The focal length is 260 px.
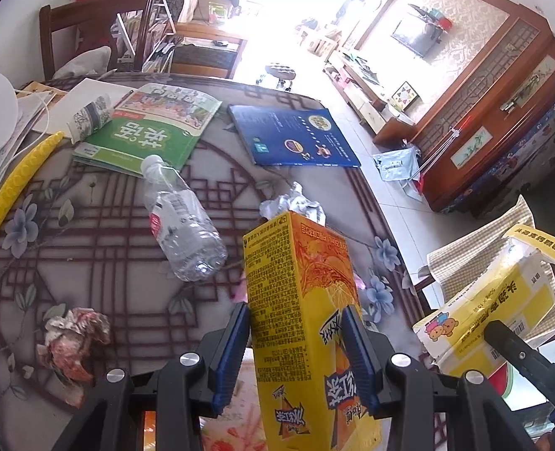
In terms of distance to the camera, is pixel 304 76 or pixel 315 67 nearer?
pixel 304 76

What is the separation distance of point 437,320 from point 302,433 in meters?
0.138

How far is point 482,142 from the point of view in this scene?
1.639 m

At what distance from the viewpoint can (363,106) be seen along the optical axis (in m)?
2.568

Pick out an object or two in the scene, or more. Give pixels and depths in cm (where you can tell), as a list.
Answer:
- chair (87,30)
- yellow curved strip (16,188)
- crumpled wrapper (74,339)
- clear plastic bottle (179,222)
- yellow-orange juice carton (304,326): 9.7 cm

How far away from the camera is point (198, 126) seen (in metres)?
0.417

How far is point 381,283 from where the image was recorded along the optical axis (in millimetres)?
374

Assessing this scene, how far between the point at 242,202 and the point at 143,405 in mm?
319

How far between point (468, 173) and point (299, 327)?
245.8cm

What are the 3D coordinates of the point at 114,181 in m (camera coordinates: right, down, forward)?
(-0.230, -0.066, 0.306)

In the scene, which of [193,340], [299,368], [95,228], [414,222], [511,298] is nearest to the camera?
[299,368]

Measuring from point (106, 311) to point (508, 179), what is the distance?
3329 millimetres

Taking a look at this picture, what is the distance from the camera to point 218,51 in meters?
1.587

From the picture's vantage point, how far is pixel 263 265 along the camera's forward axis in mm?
119

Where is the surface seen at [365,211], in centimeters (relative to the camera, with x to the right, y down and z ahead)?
(16.3, -2.8, 46.1)

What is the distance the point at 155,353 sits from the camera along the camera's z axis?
0.214m

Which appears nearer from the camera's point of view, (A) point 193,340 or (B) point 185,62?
(A) point 193,340

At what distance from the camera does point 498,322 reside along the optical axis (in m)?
0.126
